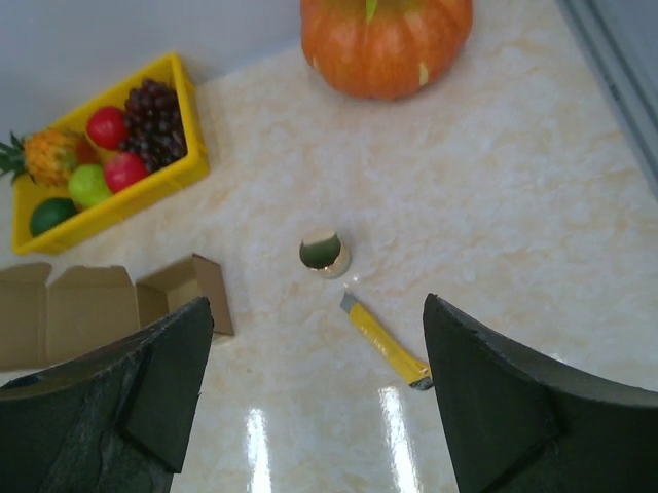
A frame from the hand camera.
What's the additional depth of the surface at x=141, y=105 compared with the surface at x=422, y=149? 10.8 cm
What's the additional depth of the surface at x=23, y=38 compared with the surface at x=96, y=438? 55.8 cm
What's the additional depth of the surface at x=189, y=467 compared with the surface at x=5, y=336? 6.8 cm
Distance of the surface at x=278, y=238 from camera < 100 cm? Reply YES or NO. YES
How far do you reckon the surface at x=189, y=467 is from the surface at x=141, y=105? 54.9 cm
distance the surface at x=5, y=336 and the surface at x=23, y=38 48.6 cm
